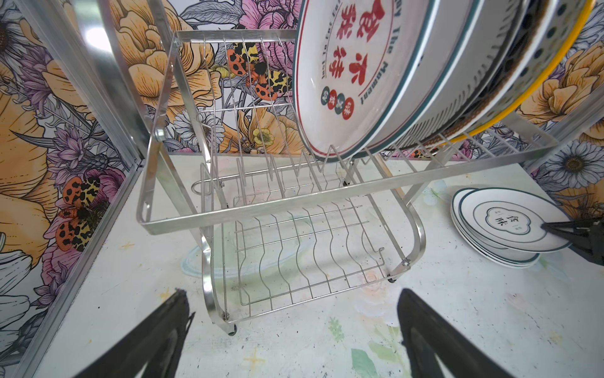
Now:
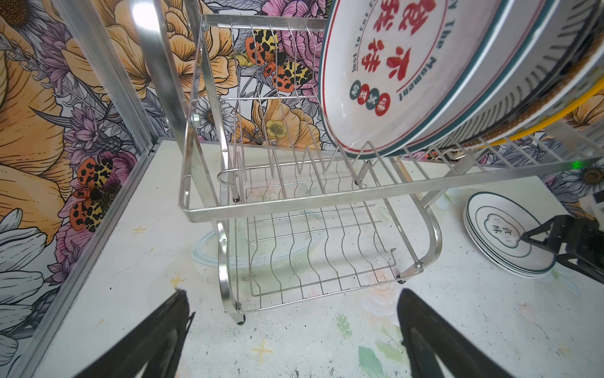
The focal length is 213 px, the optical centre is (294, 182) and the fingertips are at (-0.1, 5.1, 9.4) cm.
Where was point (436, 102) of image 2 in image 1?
[385, 103]
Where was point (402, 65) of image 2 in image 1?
[362, 71]
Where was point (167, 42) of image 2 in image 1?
[122, 63]
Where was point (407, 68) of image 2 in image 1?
[365, 73]
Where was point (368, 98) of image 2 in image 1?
[336, 103]
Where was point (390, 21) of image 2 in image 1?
[350, 29]
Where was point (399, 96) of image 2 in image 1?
[361, 100]
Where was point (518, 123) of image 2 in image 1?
[472, 119]
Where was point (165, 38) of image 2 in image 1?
[120, 59]
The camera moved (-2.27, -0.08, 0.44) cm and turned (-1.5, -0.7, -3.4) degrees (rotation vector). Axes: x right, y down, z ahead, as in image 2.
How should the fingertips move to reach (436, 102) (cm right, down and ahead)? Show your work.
In image 1: (385, 103)
Lens distortion: small
Corrected for the turn = (385, 103) rotated by (1.5, 0.7, 3.4) degrees = (394, 102)
Disparity in x = 394 - 436 = -42 px
Pixels from centre = 394 - 294 = 100 px
Depth = (focal length · move right - pixels from centre · move ahead) / disparity = (213 · (-2.27) - 100 · 0.44) / (-42) = (-483.51 - 44) / (-42) = -527.51 / (-42) = 12.6 cm
Right of the camera ≈ 8.4 cm
Down from the camera ≈ -4.4 cm
From the fingertips = (right, down, depth) - fingertips = (8.4, -4.4, 12.6) - (-0.1, 5.1, 9.4) = (8.5, -9.5, 3.2) cm
Between the fingers? no
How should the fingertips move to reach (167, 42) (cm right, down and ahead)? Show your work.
In image 1: (122, 63)
Lens distortion: small
Corrected for the turn = (122, 63) rotated by (1.5, 0.7, 3.4) degrees = (131, 47)
Disparity in x = 131 - 167 = -36 px
Pixels from centre = 131 - 294 = -163 px
Depth = (focal length · move right - pixels from centre · move ahead) / disparity = (213 · (-2.27) - (-163) · 0.44) / (-36) = (-483.51 - (-71.72)) / (-36) = -411.79 / (-36) = 11.4 cm
Right of the camera ≈ -6.8 cm
Down from the camera ≈ -7.0 cm
From the fingertips = (right, down, depth) - fingertips = (-6.8, -7.0, 11.4) - (-0.1, 5.1, 9.4) = (-6.7, -12.1, 2.0) cm
Between the fingers? no
